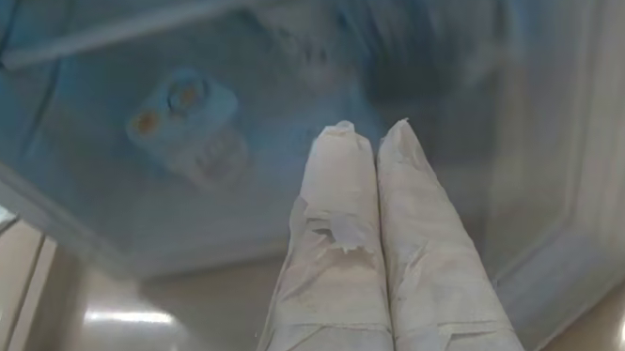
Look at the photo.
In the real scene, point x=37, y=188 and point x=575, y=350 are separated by 34 centimetres, point to point.
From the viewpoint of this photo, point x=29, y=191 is 36 centimetres away.
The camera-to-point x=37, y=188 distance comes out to 37 centimetres.
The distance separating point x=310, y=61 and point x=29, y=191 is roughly 20 centimetres.
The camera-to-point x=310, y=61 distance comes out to 43 centimetres.
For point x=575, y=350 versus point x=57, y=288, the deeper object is point x=57, y=288.
